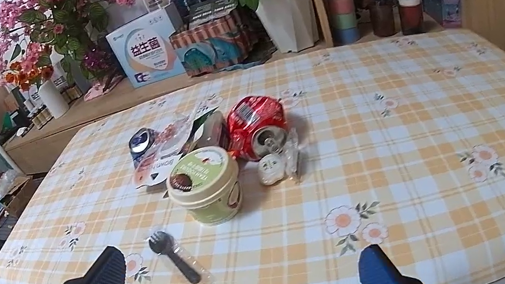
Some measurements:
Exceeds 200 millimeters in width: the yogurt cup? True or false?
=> false
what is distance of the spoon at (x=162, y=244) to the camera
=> about 356 millimeters
